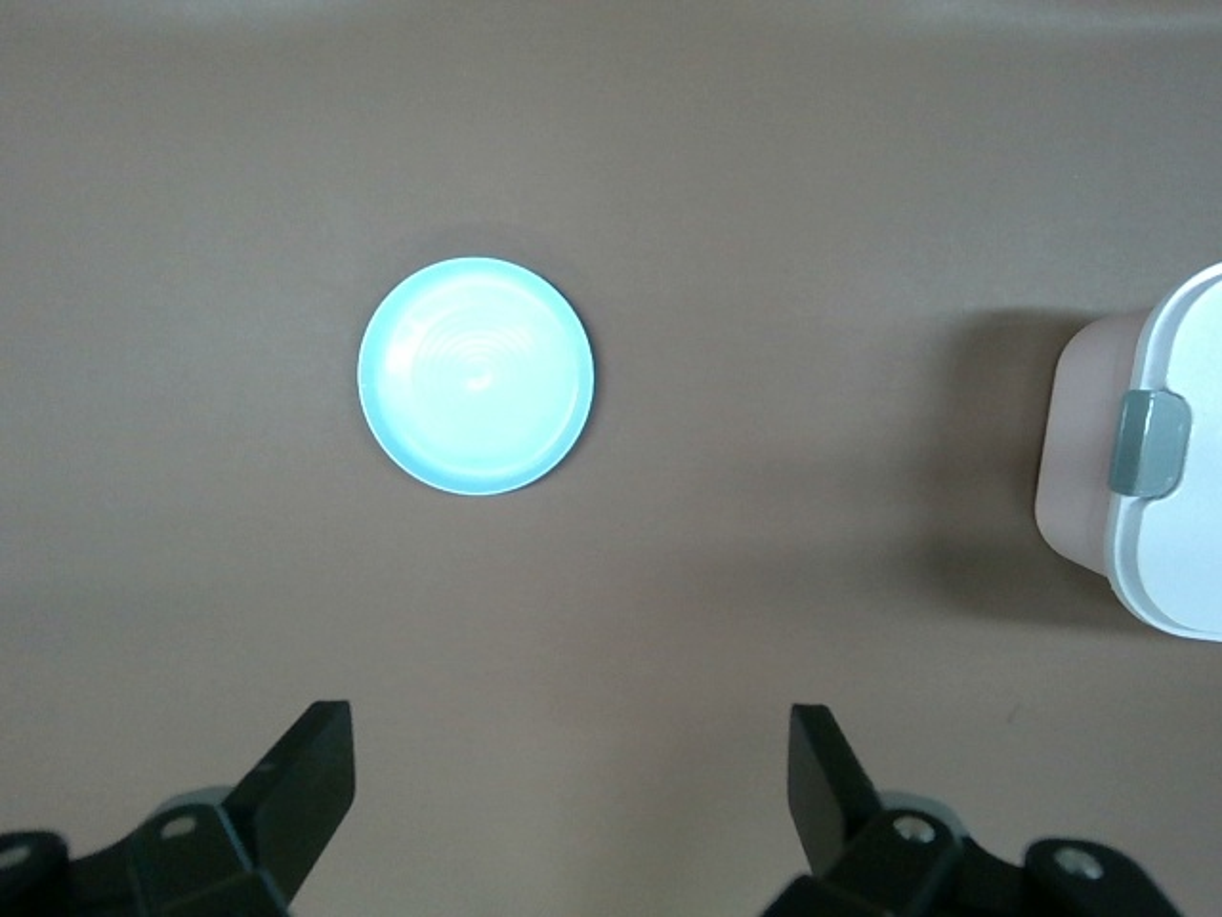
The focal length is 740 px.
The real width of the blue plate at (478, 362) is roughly 187 mm.
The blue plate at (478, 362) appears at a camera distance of 593 mm.
